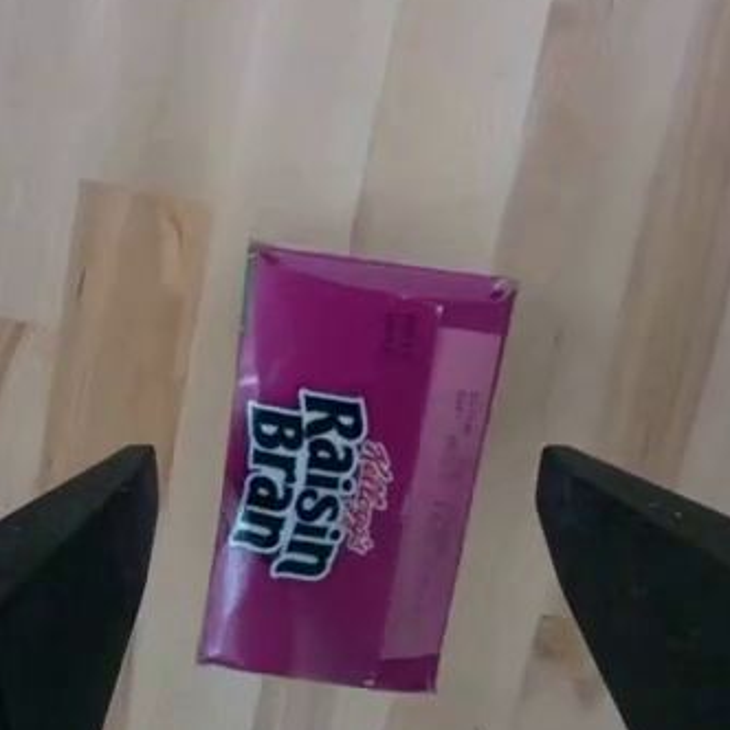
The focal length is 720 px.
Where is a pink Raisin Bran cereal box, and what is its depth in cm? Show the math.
Position in the image: (370, 335)
Opposite edges: (326, 679), (384, 265)
Size in pixels = sqrt((384 - 326)^2 + (679 - 265)^2) = 418 px
Physical size: about 6.8 cm
Depth = focal length * physical size / size in pixels = 720 * 6.8 / 418 = 11.7 cm
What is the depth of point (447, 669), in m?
0.251
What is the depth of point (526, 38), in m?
0.221
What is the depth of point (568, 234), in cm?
22.9
